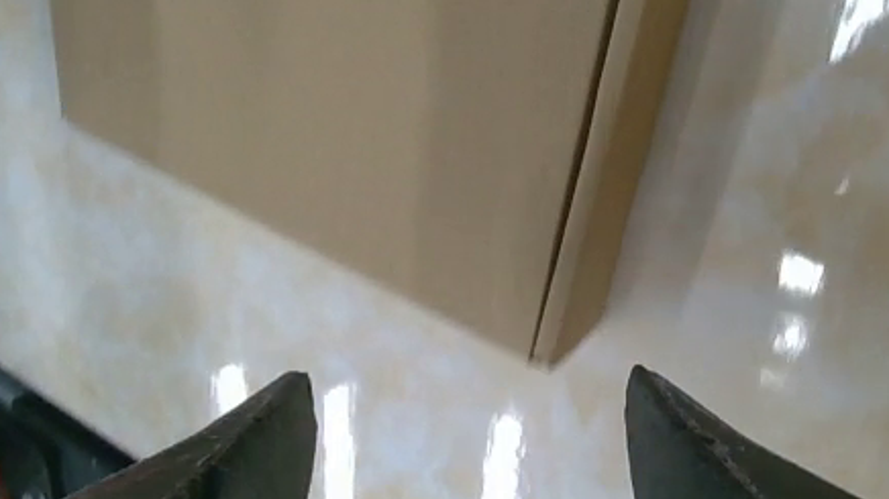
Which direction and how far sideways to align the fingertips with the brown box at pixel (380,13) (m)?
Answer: left 0.022 m
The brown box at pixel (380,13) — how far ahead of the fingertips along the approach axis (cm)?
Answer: 8.5 cm
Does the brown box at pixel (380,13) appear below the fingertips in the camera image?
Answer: no
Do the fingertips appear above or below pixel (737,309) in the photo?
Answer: below
